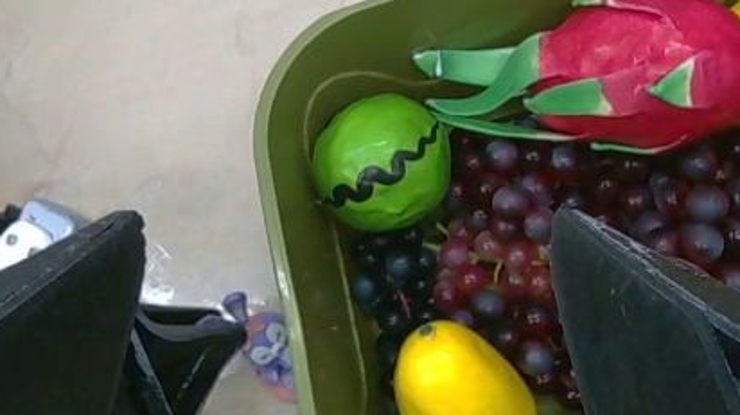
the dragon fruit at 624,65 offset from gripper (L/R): right by 14 centimetres
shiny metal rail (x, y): no shiny metal rail in view
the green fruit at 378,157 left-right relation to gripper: right
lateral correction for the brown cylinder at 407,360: can't see any brown cylinder
